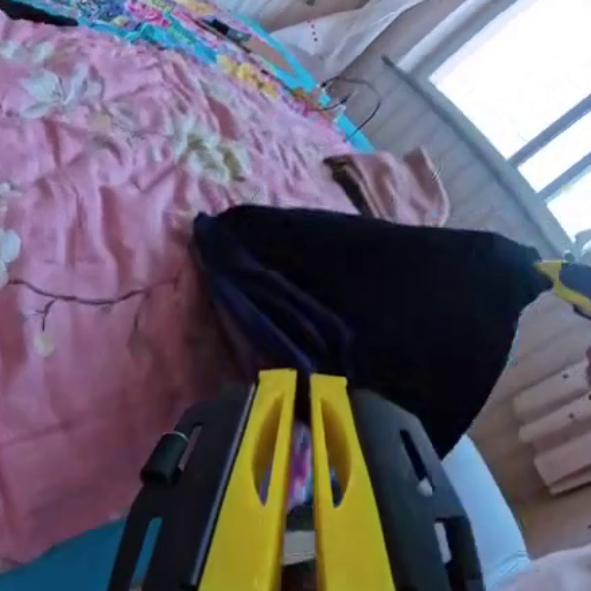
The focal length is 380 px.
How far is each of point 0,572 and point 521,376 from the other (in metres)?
2.000

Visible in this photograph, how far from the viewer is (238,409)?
97mm

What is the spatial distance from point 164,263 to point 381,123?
214.0cm

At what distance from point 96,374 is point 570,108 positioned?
244.2 centimetres

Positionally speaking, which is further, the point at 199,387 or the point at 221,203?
the point at 221,203

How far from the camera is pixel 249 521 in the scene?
0.218 ft

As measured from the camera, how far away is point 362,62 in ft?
7.174

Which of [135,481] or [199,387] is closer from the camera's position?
[135,481]

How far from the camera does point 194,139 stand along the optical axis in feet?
2.008

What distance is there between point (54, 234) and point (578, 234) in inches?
78.64

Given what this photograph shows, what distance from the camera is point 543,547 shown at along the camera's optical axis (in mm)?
1083

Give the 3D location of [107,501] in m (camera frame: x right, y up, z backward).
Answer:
(-0.136, -0.139, -0.222)

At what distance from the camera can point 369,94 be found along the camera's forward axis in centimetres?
219.1

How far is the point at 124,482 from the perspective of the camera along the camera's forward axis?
238mm

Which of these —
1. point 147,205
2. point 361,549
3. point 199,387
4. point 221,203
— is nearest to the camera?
point 361,549

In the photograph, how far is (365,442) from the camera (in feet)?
0.284

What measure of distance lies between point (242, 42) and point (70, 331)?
1.519 m

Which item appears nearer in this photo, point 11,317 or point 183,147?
point 11,317

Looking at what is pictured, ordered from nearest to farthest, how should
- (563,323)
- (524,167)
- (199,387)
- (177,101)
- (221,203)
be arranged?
(199,387)
(221,203)
(177,101)
(563,323)
(524,167)

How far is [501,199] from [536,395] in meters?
0.990

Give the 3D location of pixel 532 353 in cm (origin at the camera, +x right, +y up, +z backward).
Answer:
(115.6, -24.1, -162.4)

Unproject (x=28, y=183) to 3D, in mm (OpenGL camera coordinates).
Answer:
(-266, 124, -328)

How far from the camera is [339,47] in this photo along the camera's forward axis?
2.071 m
